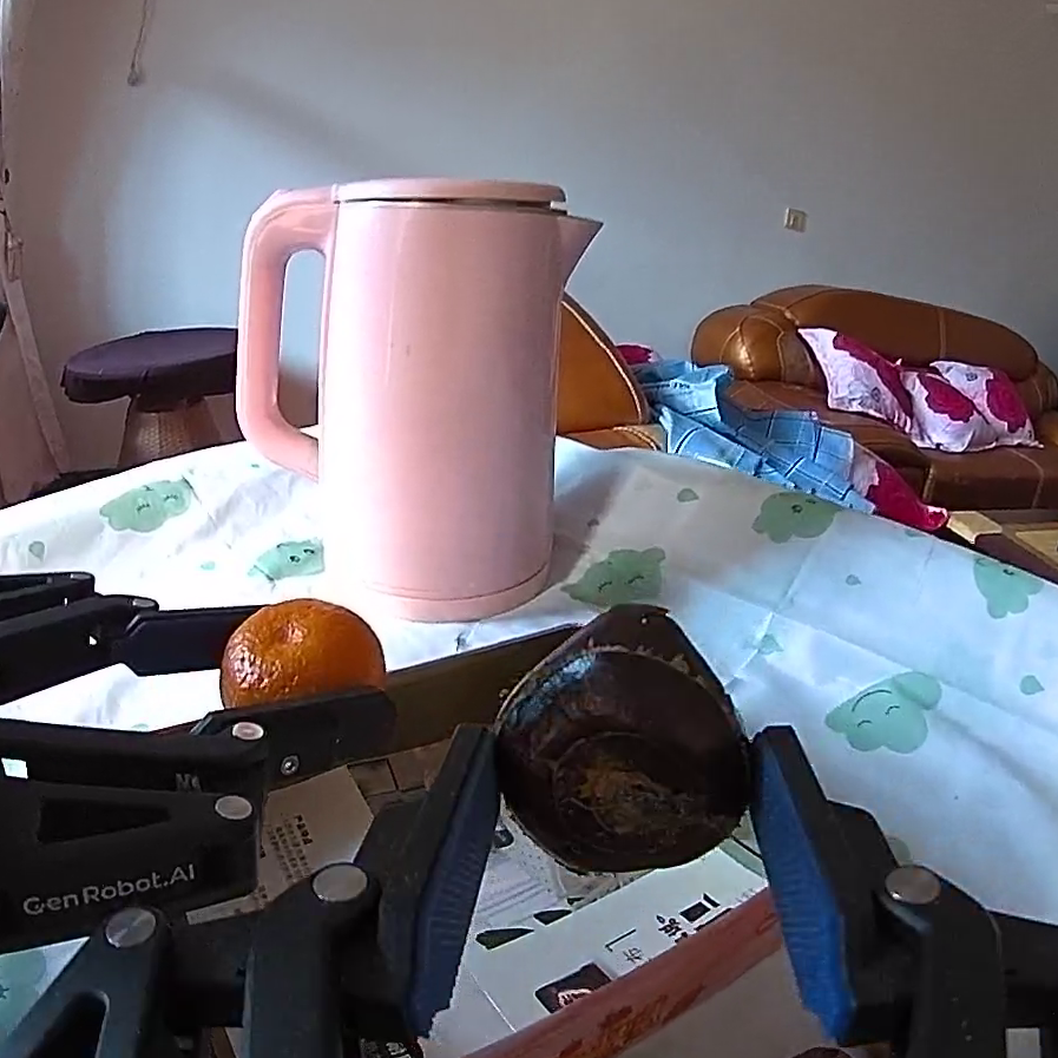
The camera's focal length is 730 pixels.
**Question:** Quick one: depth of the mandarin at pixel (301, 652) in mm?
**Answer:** 171

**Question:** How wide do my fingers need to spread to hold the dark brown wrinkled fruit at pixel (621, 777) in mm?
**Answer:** 39

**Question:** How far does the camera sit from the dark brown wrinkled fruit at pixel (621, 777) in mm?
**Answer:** 109

